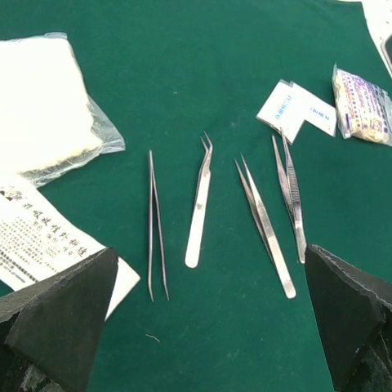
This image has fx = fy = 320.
**how far forward must the claw go to be level with the tweezers near (269, 230)**
The tweezers near (269, 230): 3.4 inches.

**Whether the tweezers near (269, 230) is to the gripper's right.**
Yep

